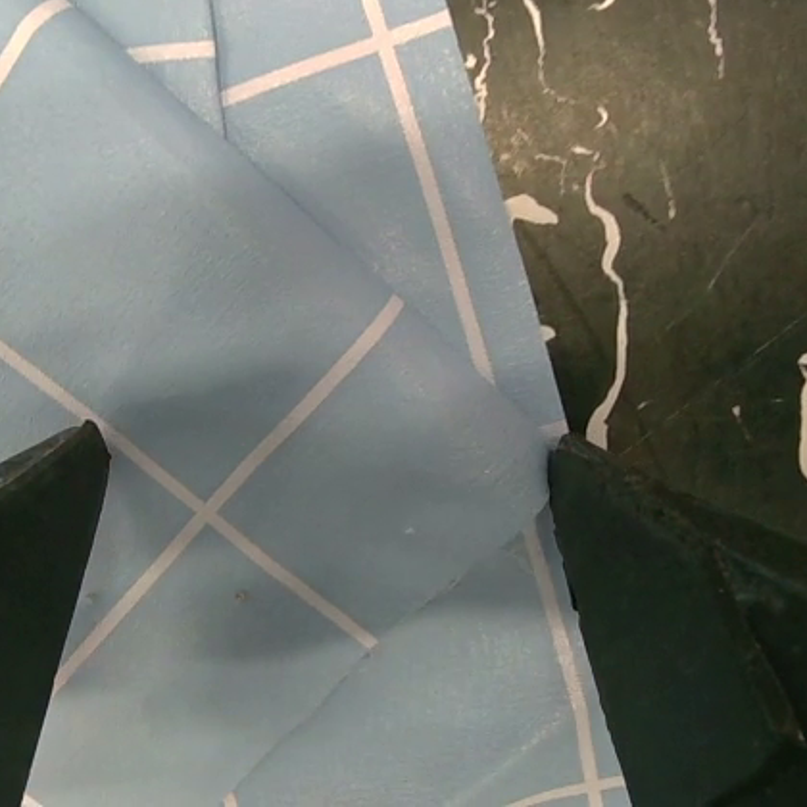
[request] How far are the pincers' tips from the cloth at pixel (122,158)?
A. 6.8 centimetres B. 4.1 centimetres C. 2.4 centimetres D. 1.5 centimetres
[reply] A
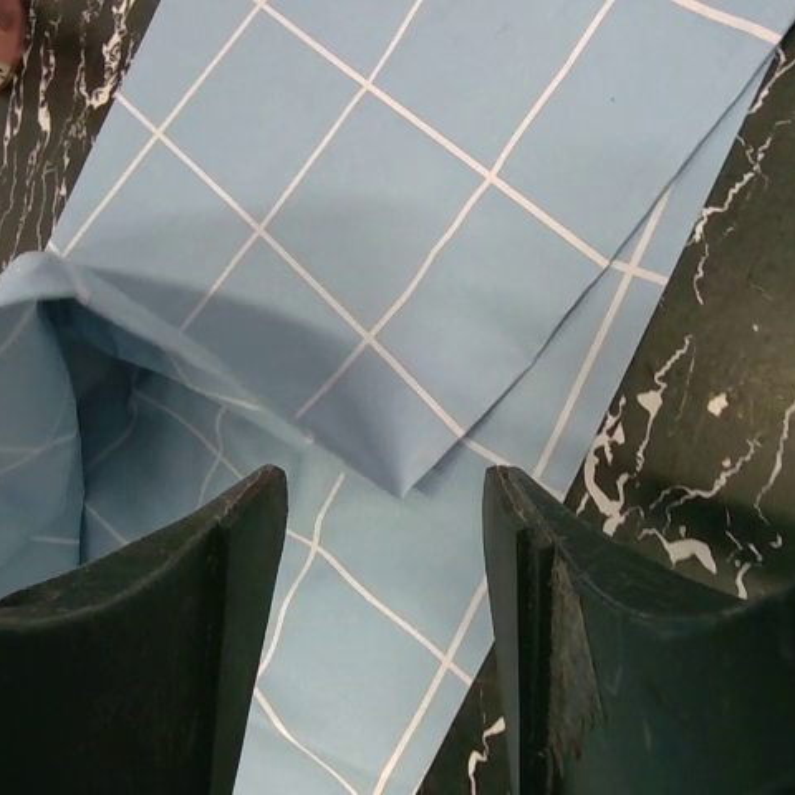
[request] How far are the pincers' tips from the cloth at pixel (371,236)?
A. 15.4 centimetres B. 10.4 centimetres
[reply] A
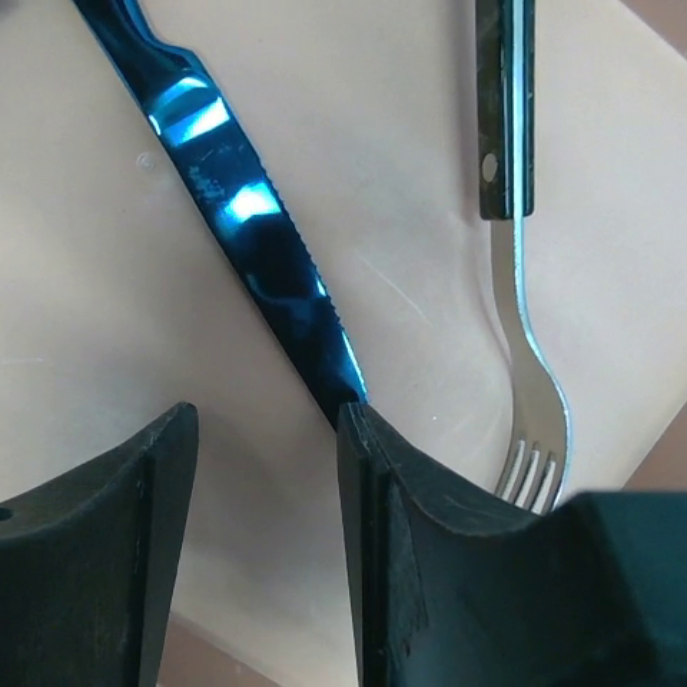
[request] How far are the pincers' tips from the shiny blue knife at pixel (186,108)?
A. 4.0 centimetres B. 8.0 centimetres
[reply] B
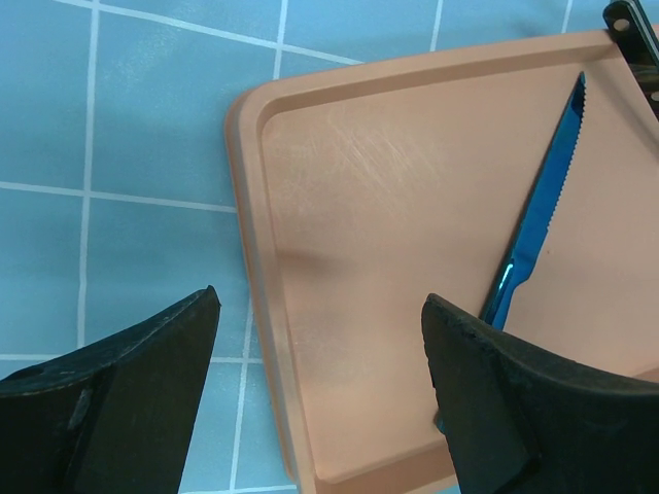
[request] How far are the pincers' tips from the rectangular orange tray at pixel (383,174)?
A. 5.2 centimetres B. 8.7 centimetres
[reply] B
